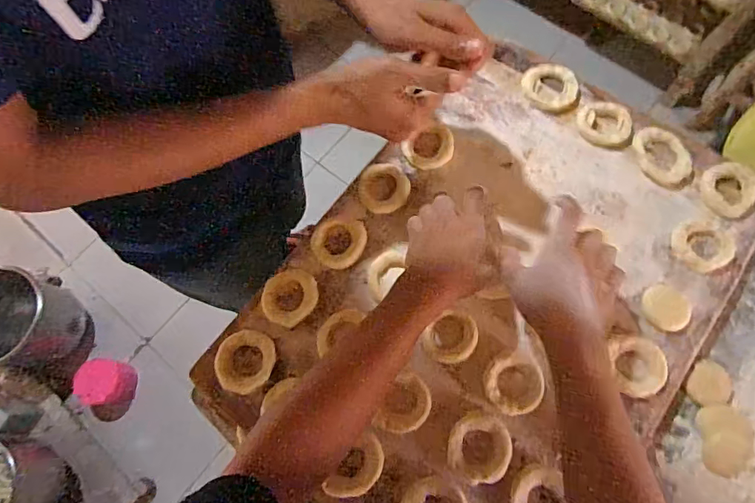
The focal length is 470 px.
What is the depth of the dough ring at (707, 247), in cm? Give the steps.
Edge pixels: (670, 247), (737, 247)
Physical size ~ 7.8 cm
Size in the image = 737 - 670 = 67 px
Depth = focal length * physical size / size in the image = 470 * 7.8 / 67 = 54.7 cm
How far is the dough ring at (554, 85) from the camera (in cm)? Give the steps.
Edge pixels: (521, 88), (580, 88)
Physical size ~ 7.8 cm
Size in the image = 580 - 521 = 59 px
Depth = focal length * physical size / size in the image = 470 * 7.8 / 59 = 62.1 cm
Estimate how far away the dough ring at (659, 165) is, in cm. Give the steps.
Edge pixels: (662, 128), (662, 186)
Physical size ~ 7.3 cm
Size in the image = 186 - 128 = 58 px
Depth = focal length * physical size / size in the image = 470 * 7.3 / 58 = 59.2 cm
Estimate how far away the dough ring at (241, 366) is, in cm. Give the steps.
Edge pixels: (245, 329), (245, 395)
Physical size ~ 7.3 cm
Size in the image = 395 - 329 = 66 px
Depth = focal length * physical size / size in the image = 470 * 7.3 / 66 = 52.0 cm
